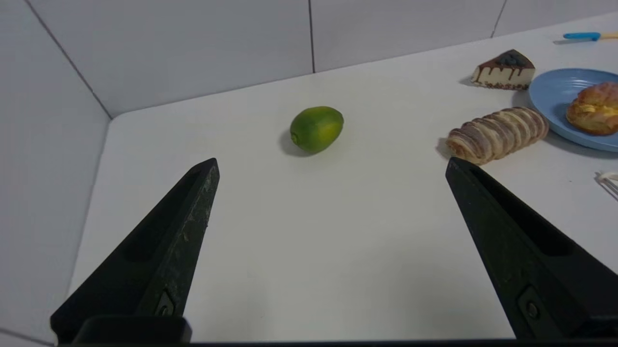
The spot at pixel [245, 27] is eleven centimetres above the table.
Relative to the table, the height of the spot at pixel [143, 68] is eight centimetres.
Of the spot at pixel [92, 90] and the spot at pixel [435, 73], the spot at pixel [435, 73] is lower.
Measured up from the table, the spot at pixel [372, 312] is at zero centimetres.
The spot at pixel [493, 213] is twenty-seven centimetres above the table.
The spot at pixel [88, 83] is seven centimetres above the table.
